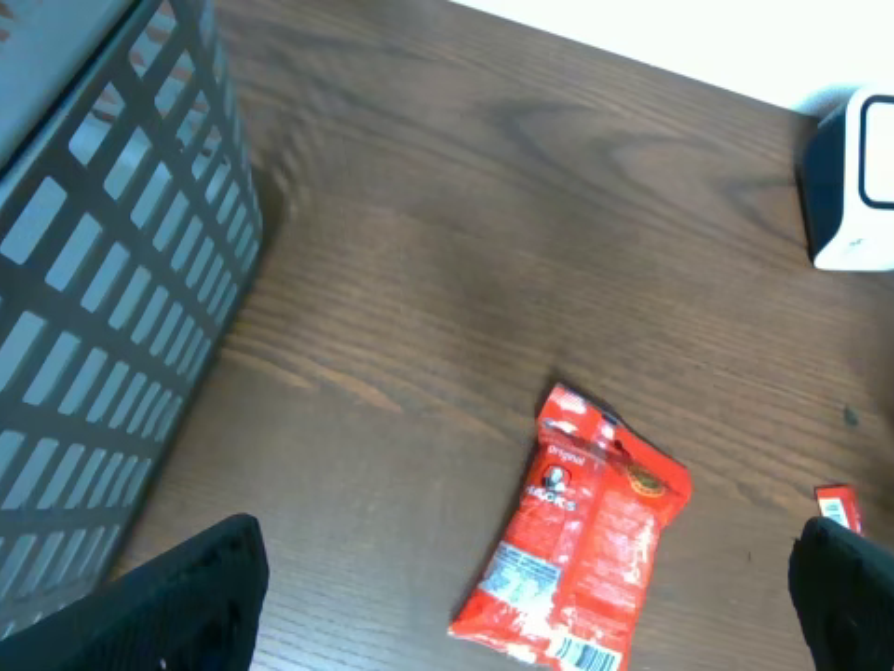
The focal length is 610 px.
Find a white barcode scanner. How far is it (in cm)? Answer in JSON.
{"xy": [874, 170], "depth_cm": 44.5}
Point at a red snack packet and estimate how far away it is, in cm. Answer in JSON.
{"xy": [554, 604], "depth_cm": 36.0}
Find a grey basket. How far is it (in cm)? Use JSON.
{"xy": [95, 222], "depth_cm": 20.2}
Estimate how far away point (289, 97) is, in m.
0.470
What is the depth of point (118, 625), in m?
0.064
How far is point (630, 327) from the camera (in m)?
0.458
